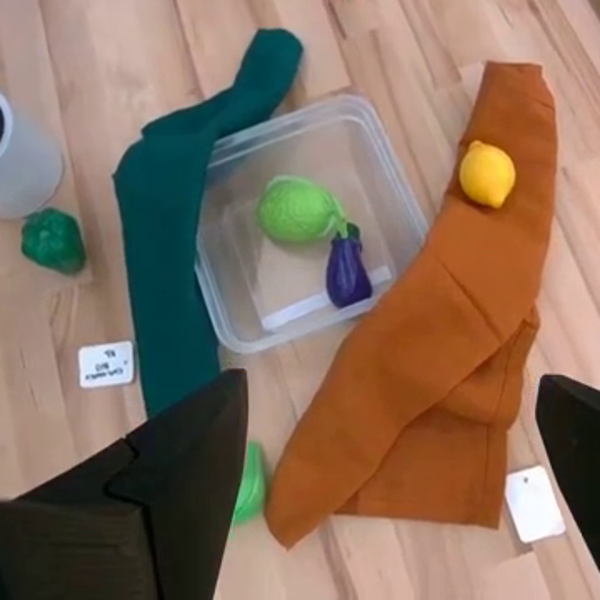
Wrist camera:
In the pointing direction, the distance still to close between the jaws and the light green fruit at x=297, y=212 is 331 mm.
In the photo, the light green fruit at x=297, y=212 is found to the left of the gripper.
